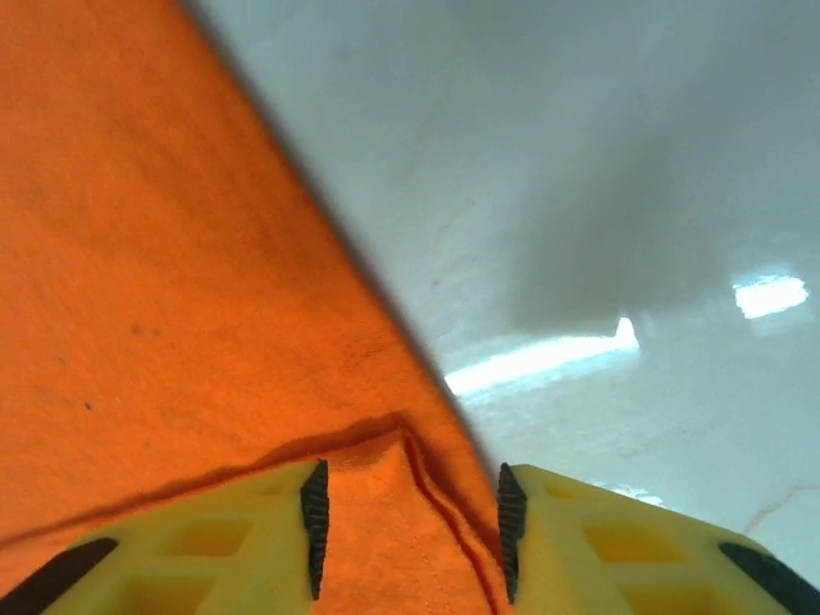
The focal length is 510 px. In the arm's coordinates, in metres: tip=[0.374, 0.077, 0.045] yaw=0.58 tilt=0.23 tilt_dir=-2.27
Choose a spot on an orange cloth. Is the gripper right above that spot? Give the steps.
Orange cloth: at (154, 256)
Going straight down, the gripper lands at: (442, 386)
Offset right in the picture ≈ -0.070 m
Offset up in the picture ≈ 0.027 m
Picture right, in the arm's axes = (cos(yaw), sin(yaw)) = (cos(0.58), sin(0.58)) = (0.836, 0.548)
Picture up, in the arm's axes = (-sin(yaw), cos(yaw)) = (-0.548, 0.836)
Move = offset right × picture right + offset up × picture up = -0.070 × (0.836, 0.548) + 0.027 × (-0.548, 0.836) = (-0.073, -0.016) m
New position = tip + move = (0.374, 0.077) + (-0.073, -0.016) = (0.301, 0.061) m
Distance to move = √((-0.073)² + (-0.016)²) = 0.075 m
Lined up (within 0.02 m)? 0.075 ≥ 0.02, so no
